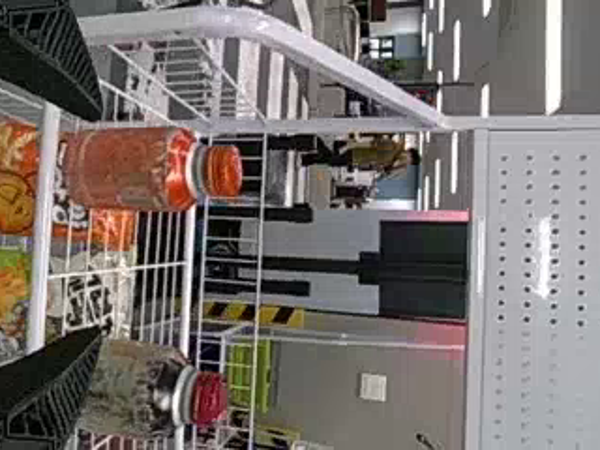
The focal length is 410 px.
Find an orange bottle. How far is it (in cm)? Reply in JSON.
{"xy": [147, 169], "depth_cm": 28.6}
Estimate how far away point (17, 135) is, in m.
0.50
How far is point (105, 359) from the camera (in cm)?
29.3
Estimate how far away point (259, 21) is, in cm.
26.8
